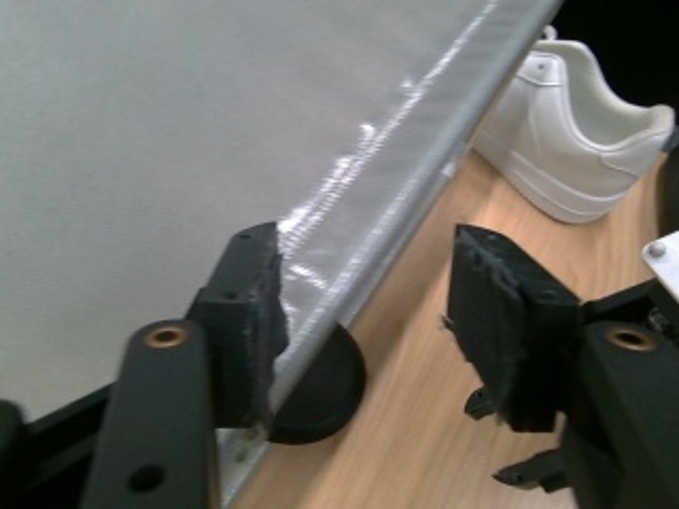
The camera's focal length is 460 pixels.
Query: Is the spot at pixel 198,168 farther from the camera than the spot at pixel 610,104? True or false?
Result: false
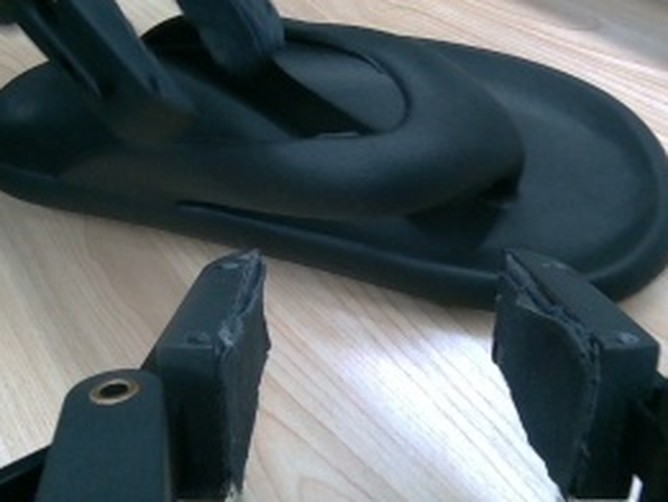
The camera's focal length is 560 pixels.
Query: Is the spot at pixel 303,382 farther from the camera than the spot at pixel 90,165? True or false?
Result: false
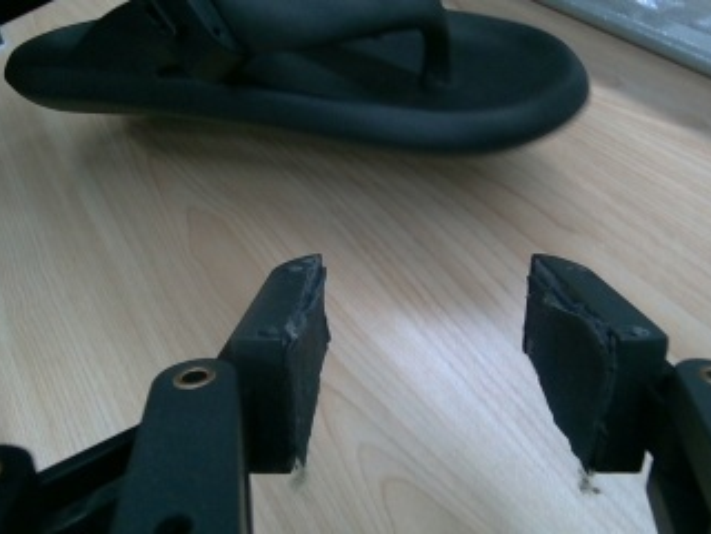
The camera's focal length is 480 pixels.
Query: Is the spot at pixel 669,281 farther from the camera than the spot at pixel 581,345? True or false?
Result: true
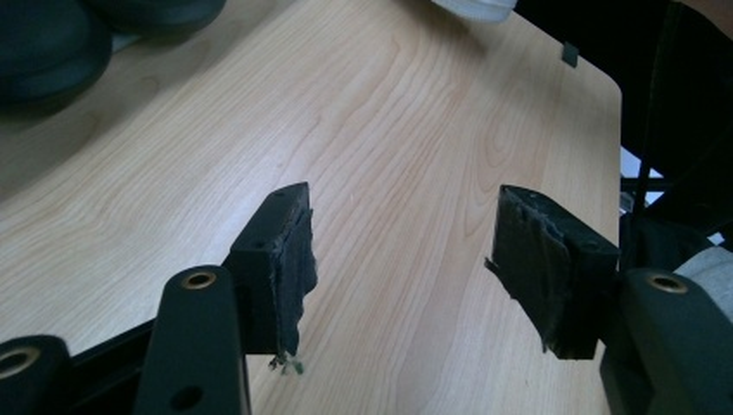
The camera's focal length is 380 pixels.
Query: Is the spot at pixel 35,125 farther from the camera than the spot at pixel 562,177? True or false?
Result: false
